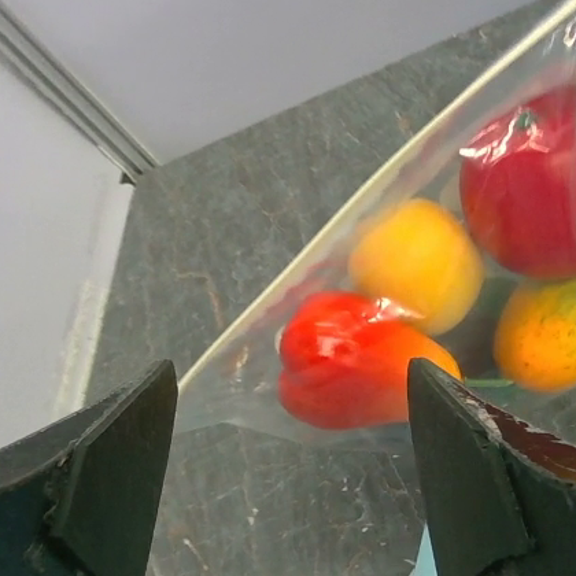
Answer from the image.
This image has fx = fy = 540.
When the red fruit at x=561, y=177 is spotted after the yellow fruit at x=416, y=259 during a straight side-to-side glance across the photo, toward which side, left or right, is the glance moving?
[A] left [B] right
[B] right
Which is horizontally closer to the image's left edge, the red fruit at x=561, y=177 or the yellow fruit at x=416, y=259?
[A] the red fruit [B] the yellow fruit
[B] the yellow fruit
